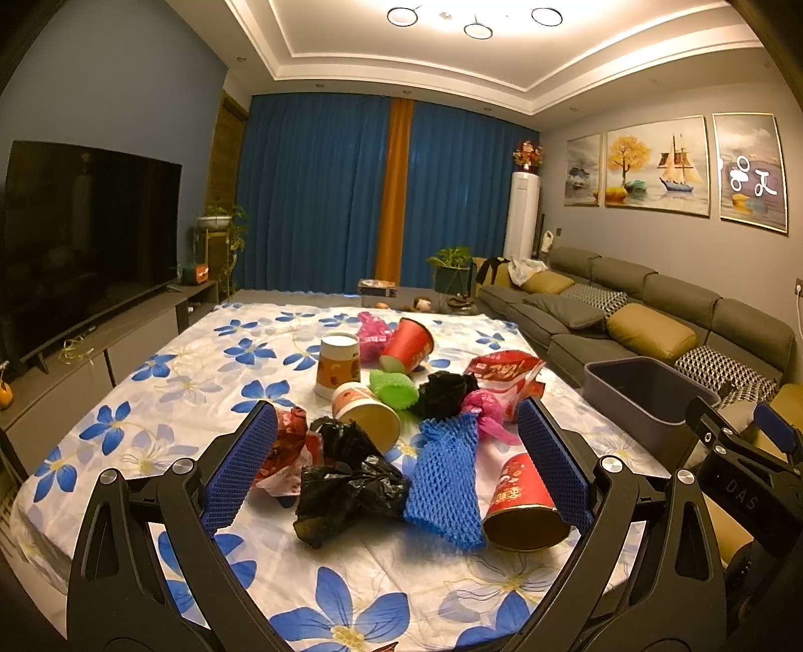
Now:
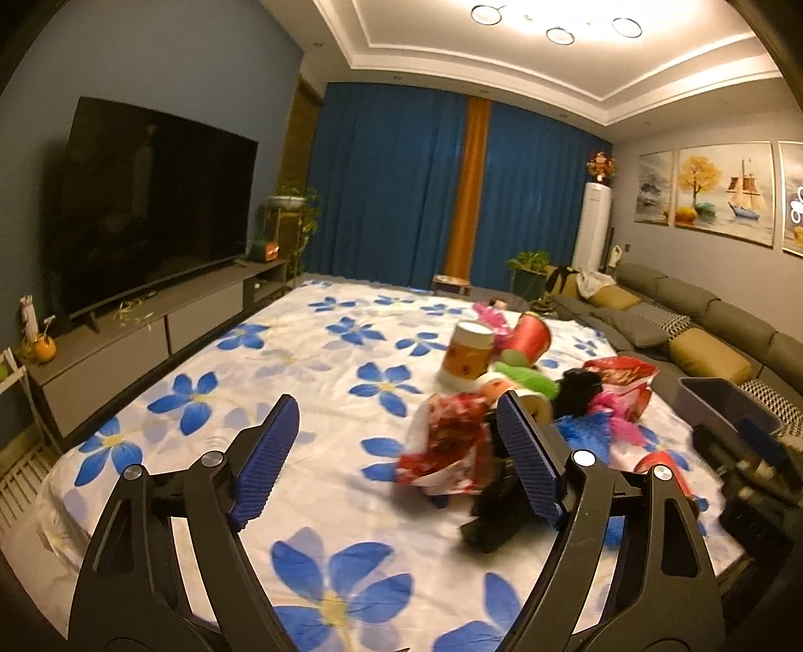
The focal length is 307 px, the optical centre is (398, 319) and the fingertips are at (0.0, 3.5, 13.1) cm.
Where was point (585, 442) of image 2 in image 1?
[443, 445]
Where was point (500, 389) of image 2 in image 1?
[346, 399]
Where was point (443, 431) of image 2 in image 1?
[277, 441]
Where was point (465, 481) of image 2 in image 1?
[300, 485]
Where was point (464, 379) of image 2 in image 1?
[333, 389]
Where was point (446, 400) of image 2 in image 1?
[280, 413]
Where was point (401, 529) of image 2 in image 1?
[252, 524]
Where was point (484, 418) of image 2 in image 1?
[321, 428]
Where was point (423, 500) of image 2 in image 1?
[273, 501]
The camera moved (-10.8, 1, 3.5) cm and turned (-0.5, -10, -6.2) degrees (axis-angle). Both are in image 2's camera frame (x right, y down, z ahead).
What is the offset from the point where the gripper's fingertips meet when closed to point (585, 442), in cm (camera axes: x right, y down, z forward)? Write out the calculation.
Match in image 1: (443, 445)
Lens distortion: too large to triangulate
Depth ≈ 26.0 cm
Right of the camera ≈ 19.8 cm
Down from the camera ≈ 13.0 cm
From the fingertips = (right, down, depth) − fingertips = (19.8, 13.0, 26.0) − (0.0, 3.5, 13.1) = (19.8, 9.5, 12.9) cm
Between the fingers? no
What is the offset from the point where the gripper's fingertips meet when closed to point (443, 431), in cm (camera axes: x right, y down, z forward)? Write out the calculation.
Match in image 1: (277, 441)
Lens distortion: too large to triangulate
Depth ≈ 22.6 cm
Right of the camera ≈ 3.5 cm
Down from the camera ≈ 8.8 cm
From the fingertips = (right, down, depth) − fingertips = (3.5, 8.8, 22.6) − (0.0, 3.5, 13.1) = (3.5, 5.3, 9.5) cm
Between the fingers? no
